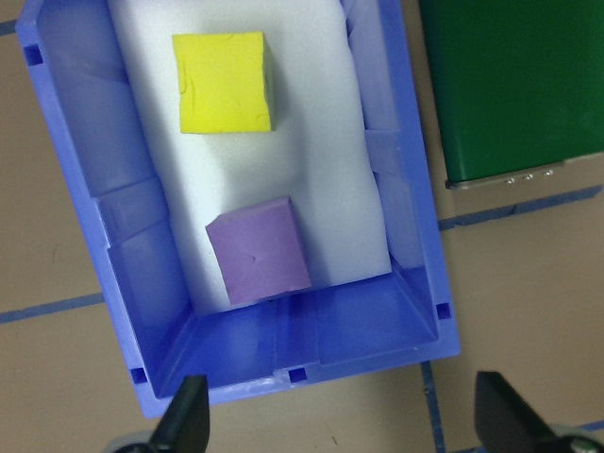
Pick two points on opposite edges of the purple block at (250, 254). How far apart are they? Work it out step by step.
Actual size: about 5.8 cm
Endpoints: (219, 263), (300, 241)
Size in pixels = sqrt((300 - 219)^2 + (263 - 241)^2) = 84 px
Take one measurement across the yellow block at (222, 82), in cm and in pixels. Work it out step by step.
Actual size: about 6.0 cm
Endpoints: (221, 34), (224, 131)
Size in pixels = sqrt((224 - 221)^2 + (131 - 34)^2) = 97 px
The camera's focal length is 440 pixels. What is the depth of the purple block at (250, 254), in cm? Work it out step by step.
Distance = focal length * actual size / size in pixels = 440 * 5.8 / 84 = 30.4 cm
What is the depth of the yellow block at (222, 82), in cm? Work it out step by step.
Distance = focal length * actual size / size in pixels = 440 * 6.0 / 97 = 27.2 cm
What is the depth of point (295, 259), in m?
0.30
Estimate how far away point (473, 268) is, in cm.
40.1
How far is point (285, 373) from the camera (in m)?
0.27
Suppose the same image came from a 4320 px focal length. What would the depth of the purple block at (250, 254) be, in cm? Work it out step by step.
Distance = focal length * actual size / size in pixels = 4320 * 5.8 / 84 = 298.3 cm
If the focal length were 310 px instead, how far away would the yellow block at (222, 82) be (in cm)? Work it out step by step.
Distance = focal length * actual size / size in pixels = 310 * 6.0 / 97 = 19.2 cm
